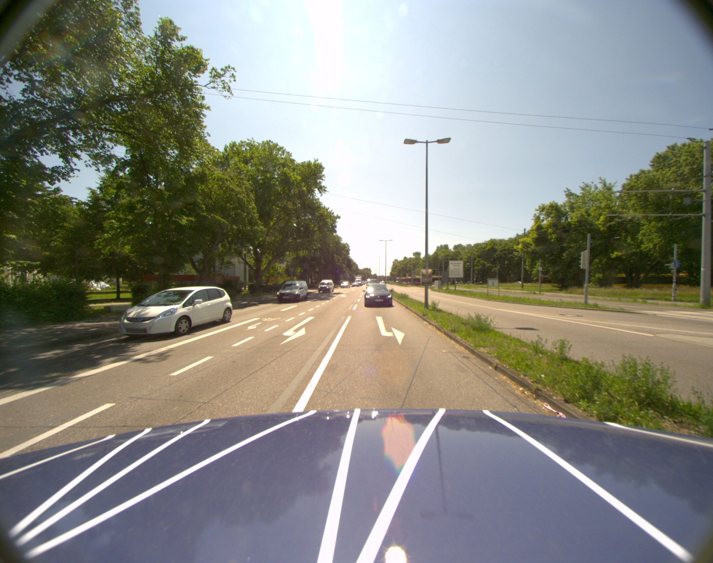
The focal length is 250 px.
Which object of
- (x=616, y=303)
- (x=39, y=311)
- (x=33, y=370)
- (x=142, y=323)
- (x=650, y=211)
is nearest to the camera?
(x=33, y=370)

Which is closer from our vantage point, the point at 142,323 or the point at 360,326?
the point at 142,323

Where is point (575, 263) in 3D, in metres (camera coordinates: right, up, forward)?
(32.16, 3.10, 37.00)

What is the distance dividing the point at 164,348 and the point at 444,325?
833 cm

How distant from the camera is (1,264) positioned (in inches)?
348

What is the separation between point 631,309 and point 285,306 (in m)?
22.7

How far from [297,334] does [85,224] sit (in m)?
25.1

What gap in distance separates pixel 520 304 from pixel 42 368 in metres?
23.1

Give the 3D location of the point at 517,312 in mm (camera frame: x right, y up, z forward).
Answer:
(8815, -1554, 13828)

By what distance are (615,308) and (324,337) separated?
20102 mm

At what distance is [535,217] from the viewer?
37687mm

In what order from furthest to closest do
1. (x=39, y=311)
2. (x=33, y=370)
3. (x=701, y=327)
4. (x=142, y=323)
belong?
(x=701, y=327) → (x=39, y=311) → (x=142, y=323) → (x=33, y=370)

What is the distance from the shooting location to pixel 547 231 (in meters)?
39.7

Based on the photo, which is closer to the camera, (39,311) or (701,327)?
(39,311)

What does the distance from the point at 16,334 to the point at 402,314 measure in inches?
553

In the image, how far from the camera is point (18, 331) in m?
8.29

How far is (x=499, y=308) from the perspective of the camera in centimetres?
1611

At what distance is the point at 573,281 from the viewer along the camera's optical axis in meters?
37.5

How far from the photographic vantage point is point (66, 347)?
695 centimetres

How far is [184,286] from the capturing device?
1921cm

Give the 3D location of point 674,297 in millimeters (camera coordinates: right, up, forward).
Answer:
(29141, -1256, 23044)

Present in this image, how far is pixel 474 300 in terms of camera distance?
931 inches

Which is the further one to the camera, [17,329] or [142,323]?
[17,329]
